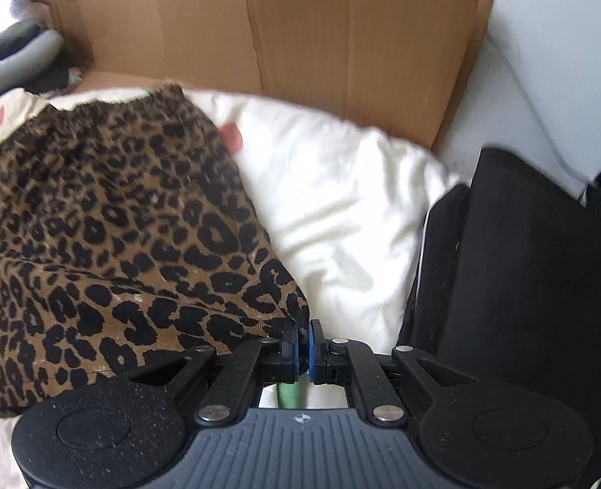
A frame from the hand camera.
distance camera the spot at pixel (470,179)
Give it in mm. 285mm.
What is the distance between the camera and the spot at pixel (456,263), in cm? 19.7cm.
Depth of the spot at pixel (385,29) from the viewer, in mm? 209mm.
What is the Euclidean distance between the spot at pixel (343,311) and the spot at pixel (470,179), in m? 0.215m.
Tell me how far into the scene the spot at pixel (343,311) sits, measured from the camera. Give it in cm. 19.8cm.
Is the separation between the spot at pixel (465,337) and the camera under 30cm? Yes.
